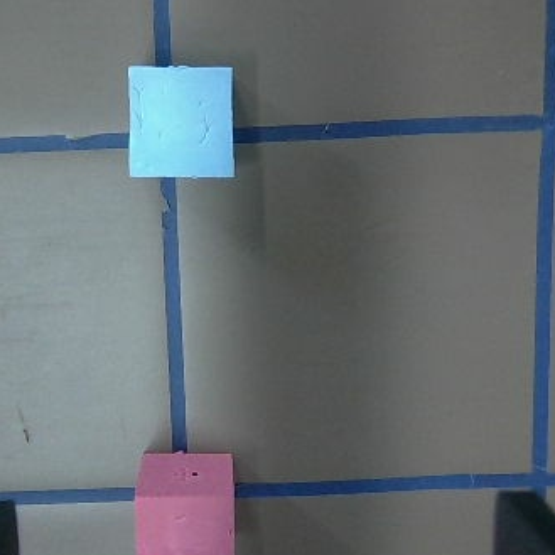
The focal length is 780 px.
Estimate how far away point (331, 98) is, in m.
0.491
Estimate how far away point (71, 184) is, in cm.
50.3
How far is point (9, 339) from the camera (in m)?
0.520
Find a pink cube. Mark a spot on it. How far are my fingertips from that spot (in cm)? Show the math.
Where the fingertips would meet: pixel (250, 512), depth: about 16.0 cm
Pink cube: pixel (183, 490), depth: about 48.9 cm
Ahead = object depth - fingertip depth = 48.9 - 16.0 = 32.9 cm
Right of the fingertips: about -1.8 cm
Down from the fingertips: about 10.6 cm
Total distance = sqrt(ahead^2 + right^2 + down^2) = sqrt(32.9^2 + (-1.8)^2 + 10.6^2) = 34.6 cm
